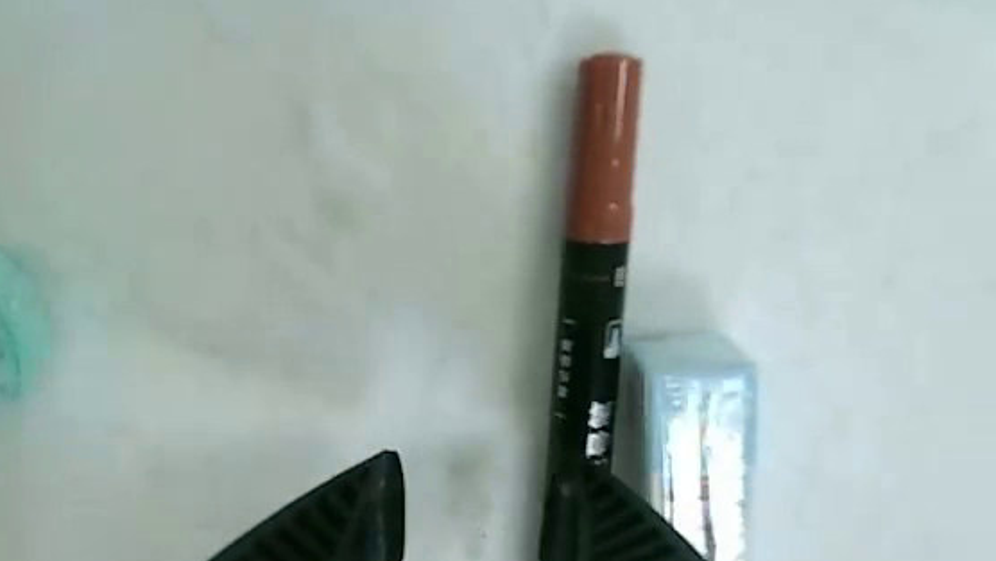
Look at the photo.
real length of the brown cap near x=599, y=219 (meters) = 0.025
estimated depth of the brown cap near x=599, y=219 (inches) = 4.5
